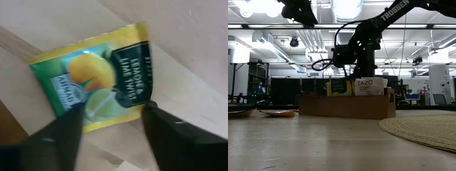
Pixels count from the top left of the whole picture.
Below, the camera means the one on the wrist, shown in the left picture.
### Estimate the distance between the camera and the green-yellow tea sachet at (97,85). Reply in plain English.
9.5 cm from the camera.

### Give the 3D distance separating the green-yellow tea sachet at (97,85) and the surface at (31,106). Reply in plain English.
5.2 cm

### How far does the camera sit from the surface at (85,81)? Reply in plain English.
The surface at (85,81) sits about 9.3 cm away.

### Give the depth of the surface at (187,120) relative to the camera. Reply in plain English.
Roughly 12.2 cm from the viewpoint.

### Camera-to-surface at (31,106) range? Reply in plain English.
10.6 cm.

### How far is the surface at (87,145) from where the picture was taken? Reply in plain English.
Maybe 12.2 cm.

